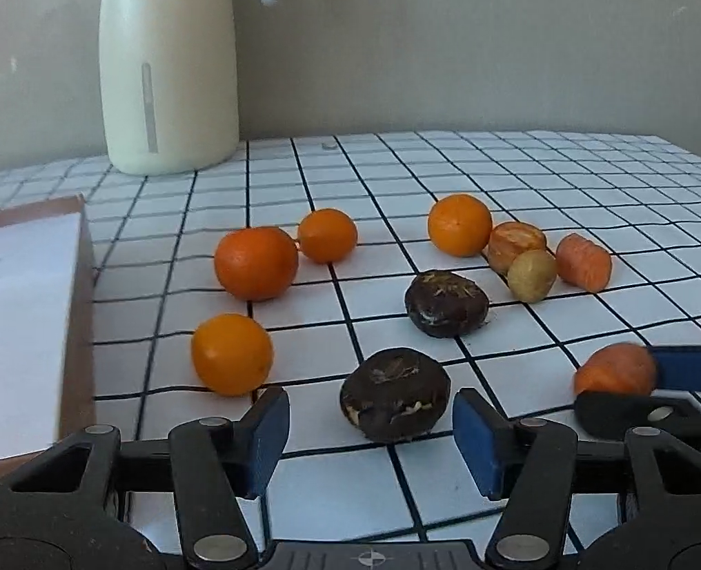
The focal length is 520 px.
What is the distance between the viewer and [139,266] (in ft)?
0.99

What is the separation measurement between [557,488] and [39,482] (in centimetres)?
8.9

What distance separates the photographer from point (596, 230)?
13.74 inches

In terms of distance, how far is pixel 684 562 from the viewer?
0.163 ft

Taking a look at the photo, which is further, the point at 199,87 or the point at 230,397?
the point at 199,87

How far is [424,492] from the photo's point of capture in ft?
0.54

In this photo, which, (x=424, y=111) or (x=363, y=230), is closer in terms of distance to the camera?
(x=363, y=230)

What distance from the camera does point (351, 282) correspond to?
286mm

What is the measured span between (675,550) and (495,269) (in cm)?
25.1

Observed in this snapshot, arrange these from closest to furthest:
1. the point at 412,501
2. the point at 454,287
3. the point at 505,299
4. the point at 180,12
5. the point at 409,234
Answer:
the point at 412,501
the point at 454,287
the point at 505,299
the point at 409,234
the point at 180,12

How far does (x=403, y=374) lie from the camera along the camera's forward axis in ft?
0.59

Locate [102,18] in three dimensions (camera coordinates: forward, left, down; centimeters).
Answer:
(38.5, 22.8, -23.9)

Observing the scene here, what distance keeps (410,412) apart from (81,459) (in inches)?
4.46

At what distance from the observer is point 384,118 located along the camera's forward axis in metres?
0.58

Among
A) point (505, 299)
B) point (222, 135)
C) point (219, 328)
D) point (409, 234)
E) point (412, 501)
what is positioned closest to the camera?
point (412, 501)

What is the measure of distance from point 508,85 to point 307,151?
0.28 metres

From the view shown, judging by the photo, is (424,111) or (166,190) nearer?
(166,190)

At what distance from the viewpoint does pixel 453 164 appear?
18.64 inches

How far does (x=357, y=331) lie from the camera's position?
0.25 metres

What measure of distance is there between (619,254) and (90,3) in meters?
0.57

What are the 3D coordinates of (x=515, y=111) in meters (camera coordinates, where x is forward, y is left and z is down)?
(0.605, -0.207, -0.219)

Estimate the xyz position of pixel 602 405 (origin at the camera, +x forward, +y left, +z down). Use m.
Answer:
(0.168, -0.091, 0.044)

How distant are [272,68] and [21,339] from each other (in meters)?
0.41
